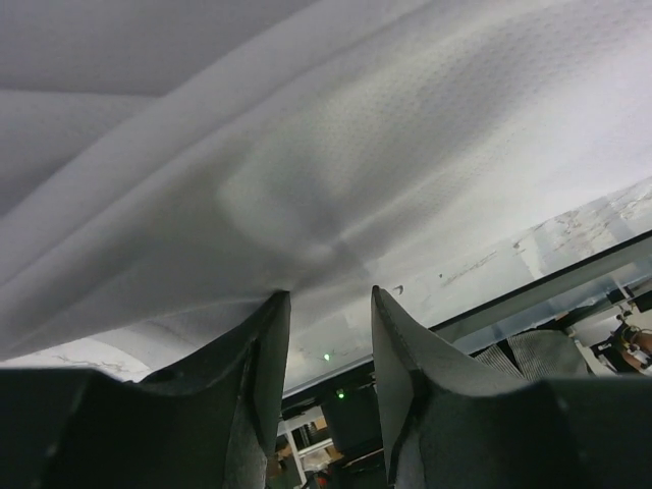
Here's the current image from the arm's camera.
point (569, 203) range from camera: 18.1 centimetres
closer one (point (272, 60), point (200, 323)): Point (272, 60)
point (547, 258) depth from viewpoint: 29.0 centimetres
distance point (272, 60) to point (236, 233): 5.3 centimetres
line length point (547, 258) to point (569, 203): 12.2 centimetres
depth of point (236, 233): 10.6 centimetres
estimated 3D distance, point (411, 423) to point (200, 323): 10.4 centimetres
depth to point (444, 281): 23.1 centimetres
